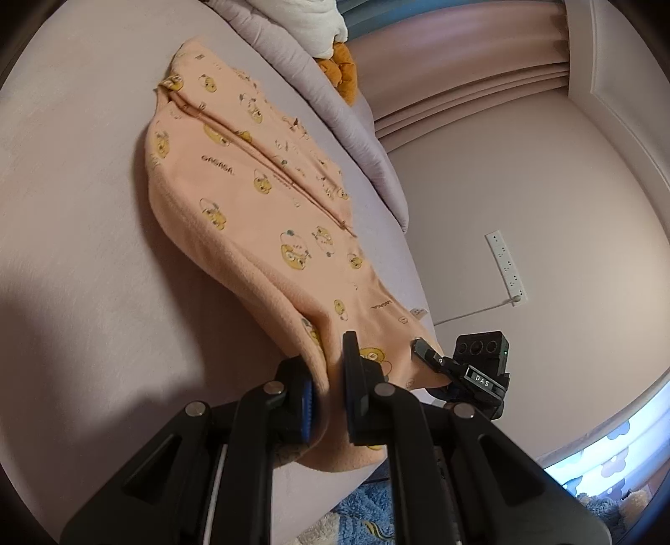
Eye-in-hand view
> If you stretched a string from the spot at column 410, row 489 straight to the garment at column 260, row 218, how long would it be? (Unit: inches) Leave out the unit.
8.4
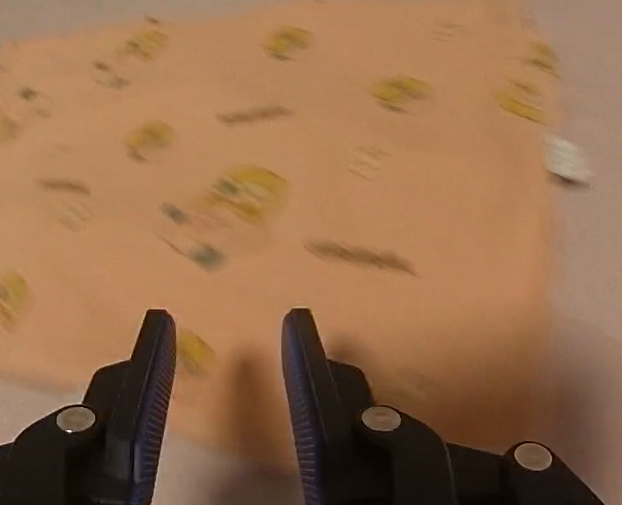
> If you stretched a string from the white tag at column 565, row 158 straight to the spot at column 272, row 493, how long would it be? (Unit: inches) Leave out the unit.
6.6
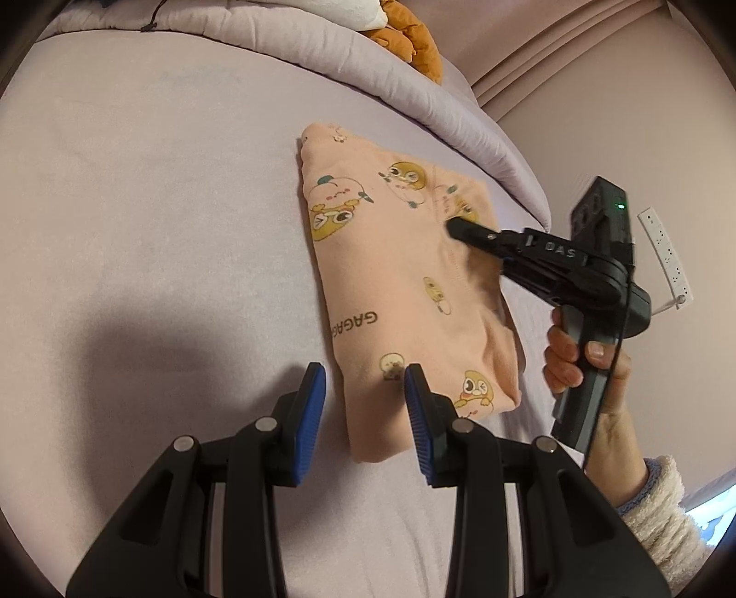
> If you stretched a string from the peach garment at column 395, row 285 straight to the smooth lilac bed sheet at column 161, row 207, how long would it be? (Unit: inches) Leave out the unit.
5.2
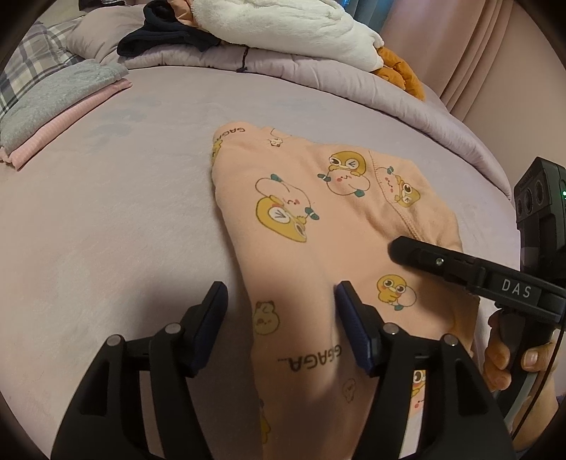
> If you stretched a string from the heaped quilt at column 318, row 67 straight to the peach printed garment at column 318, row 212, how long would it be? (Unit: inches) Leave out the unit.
16.6
